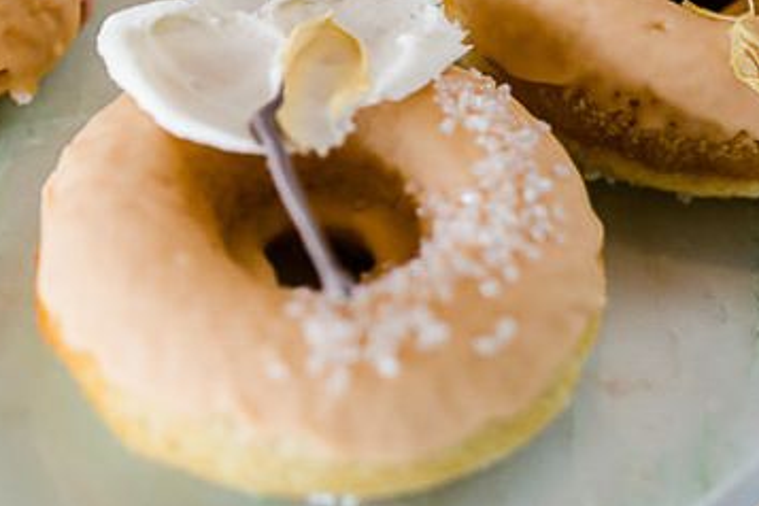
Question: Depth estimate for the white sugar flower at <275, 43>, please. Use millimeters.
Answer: about 417 millimeters

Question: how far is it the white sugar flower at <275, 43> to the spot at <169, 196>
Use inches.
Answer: about 1 inch

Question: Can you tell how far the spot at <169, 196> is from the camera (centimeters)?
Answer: about 41 centimeters

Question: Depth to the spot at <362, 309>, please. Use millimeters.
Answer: about 397 millimeters

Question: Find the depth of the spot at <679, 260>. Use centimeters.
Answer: about 44 centimeters

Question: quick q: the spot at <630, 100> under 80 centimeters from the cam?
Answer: yes

